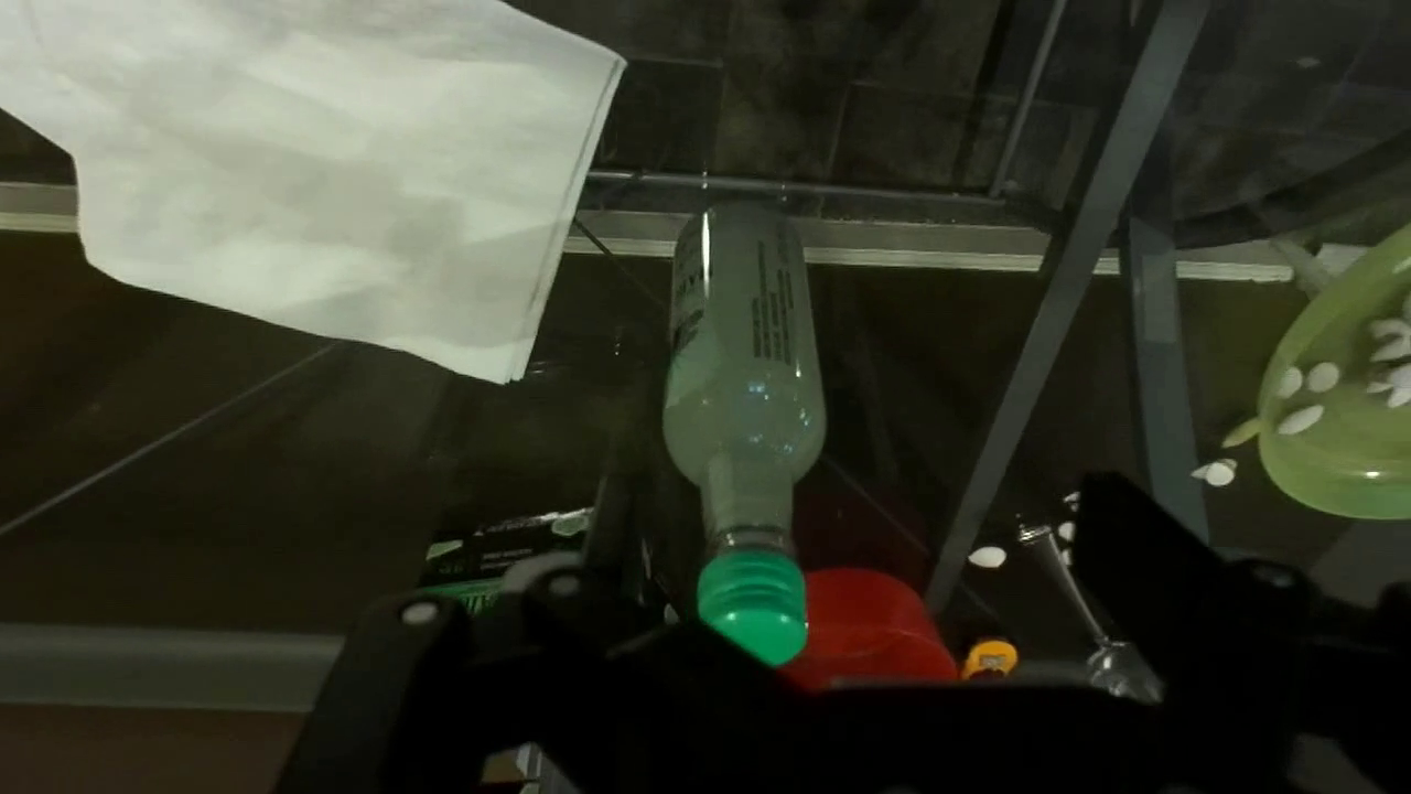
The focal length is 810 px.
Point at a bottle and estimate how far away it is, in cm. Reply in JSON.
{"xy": [742, 415], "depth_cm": 21.7}
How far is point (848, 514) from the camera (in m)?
0.424
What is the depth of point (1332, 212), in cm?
30.0
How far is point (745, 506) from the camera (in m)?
0.202
